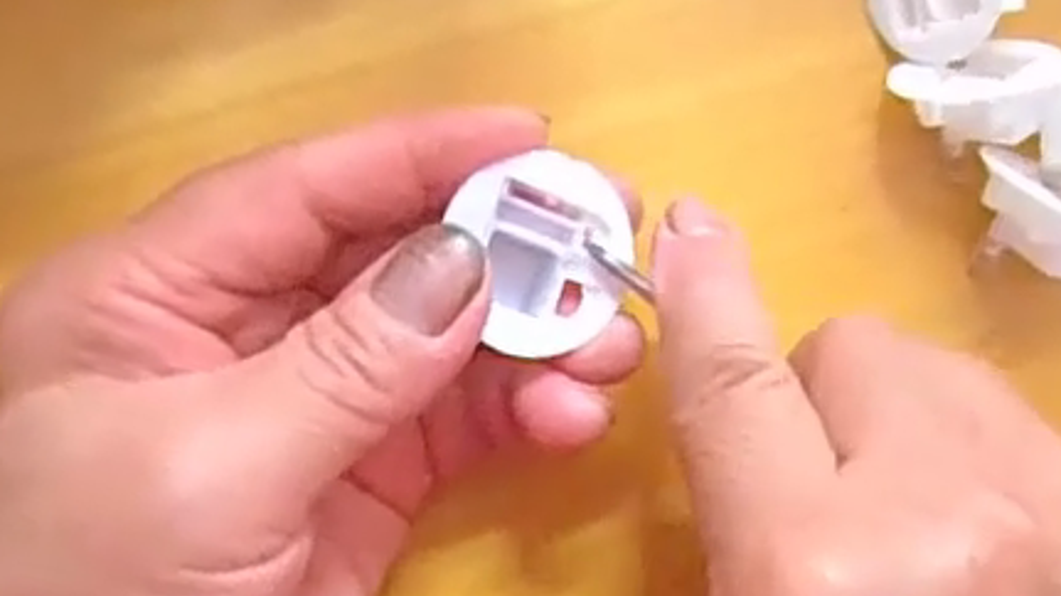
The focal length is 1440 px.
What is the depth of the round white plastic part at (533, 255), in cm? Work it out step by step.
Edges: (515, 155), (578, 349)
True span ≈ 3.4 cm
Span in the image = √((578 - 515)² + (349 - 155)²) = 204 px
Distance from the camera = focal length · true span / span in the image = 1440 · 3.4 / 204 = 24.0 cm
